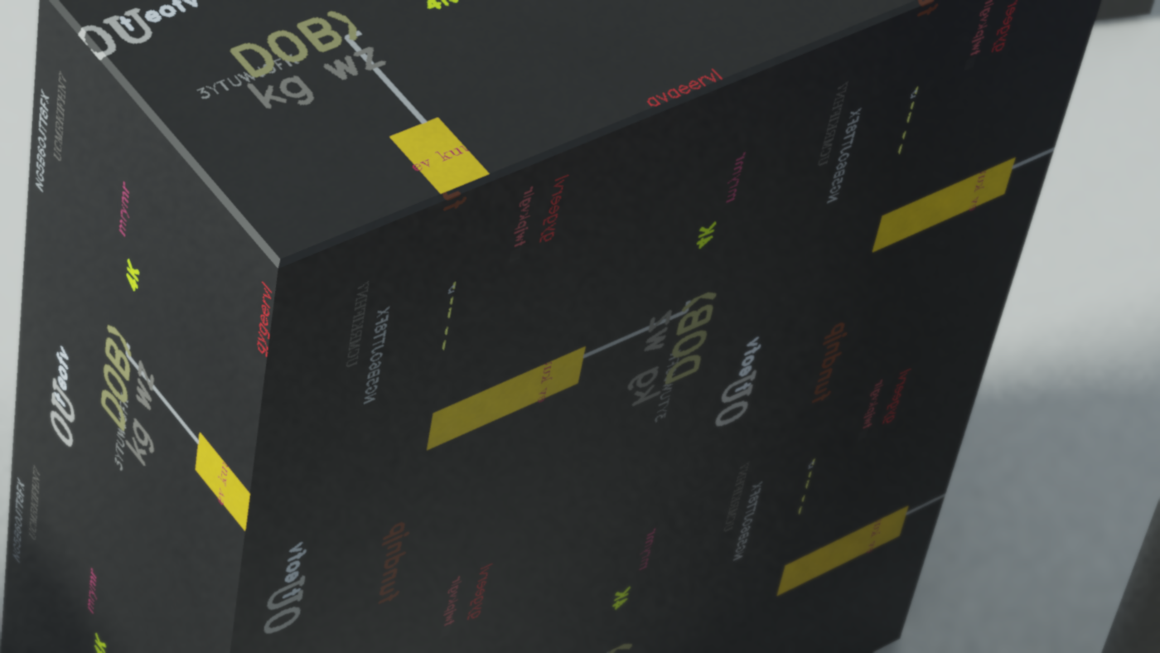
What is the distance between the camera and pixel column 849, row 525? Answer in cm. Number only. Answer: 73.0
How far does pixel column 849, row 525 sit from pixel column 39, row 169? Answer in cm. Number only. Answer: 18.1
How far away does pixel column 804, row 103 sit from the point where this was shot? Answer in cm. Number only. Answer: 62.2
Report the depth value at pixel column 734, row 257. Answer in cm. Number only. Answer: 64.1
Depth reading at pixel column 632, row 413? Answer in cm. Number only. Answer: 65.4
